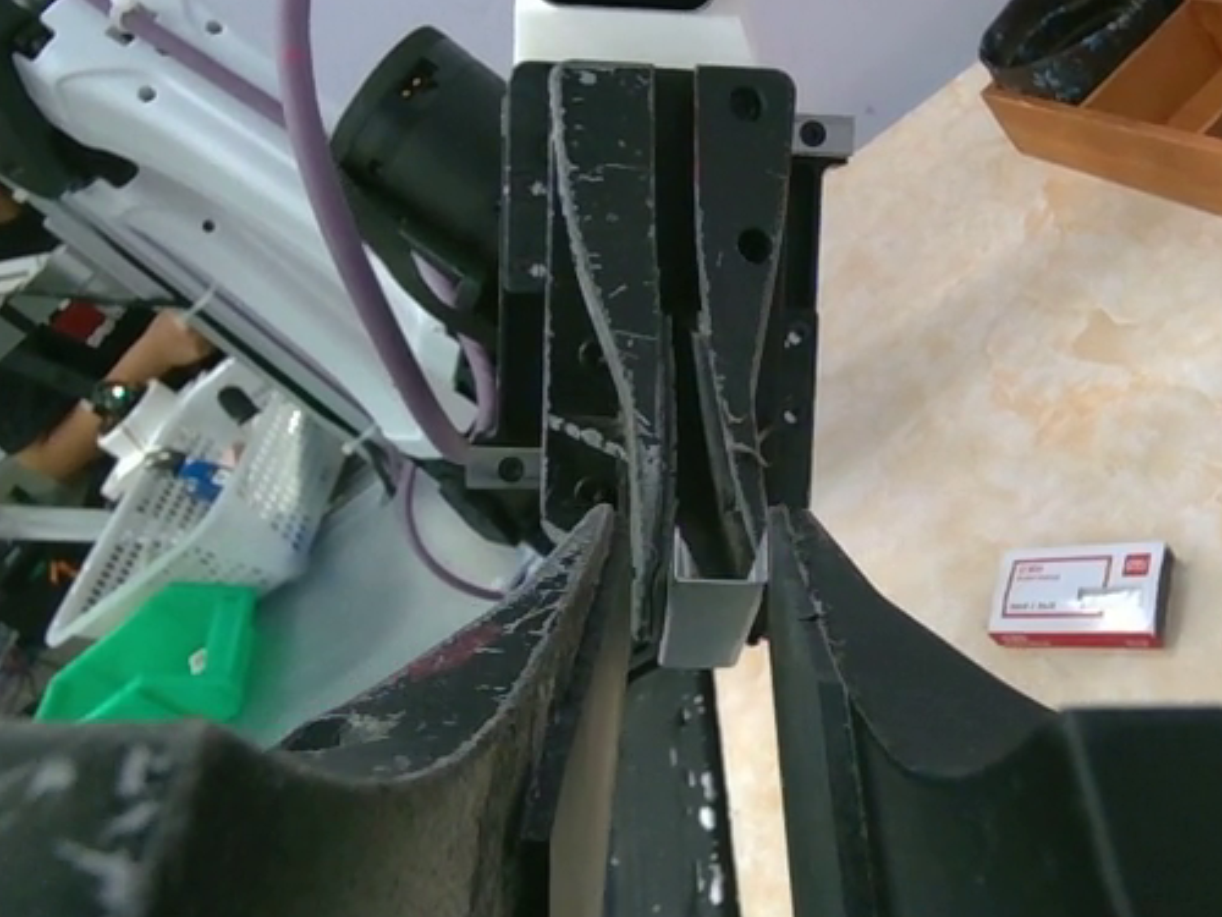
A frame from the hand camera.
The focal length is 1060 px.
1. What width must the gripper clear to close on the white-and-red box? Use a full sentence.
The white-and-red box measures 4.0 centimetres across.
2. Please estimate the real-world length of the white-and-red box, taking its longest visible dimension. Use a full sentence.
Measured along its longest side, the white-and-red box is about 6.8 centimetres.
